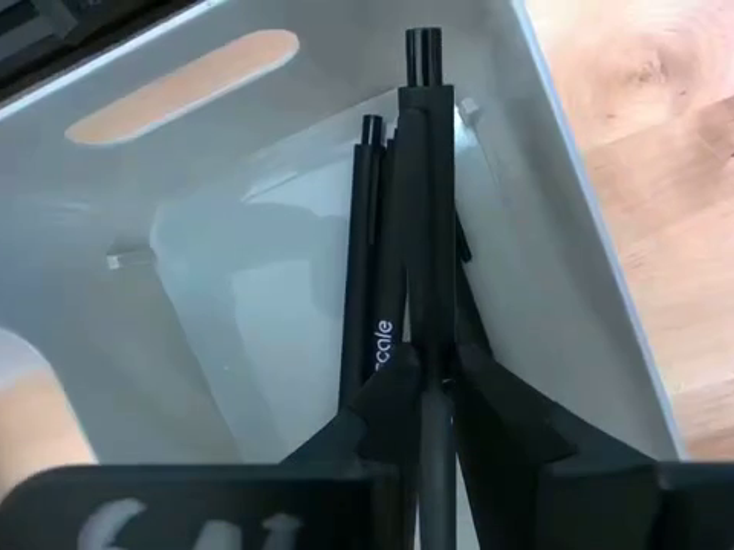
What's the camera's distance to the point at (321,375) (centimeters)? 18.2
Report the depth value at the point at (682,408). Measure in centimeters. 16.2
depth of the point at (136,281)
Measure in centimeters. 17.5
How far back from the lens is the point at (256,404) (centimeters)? 18.9
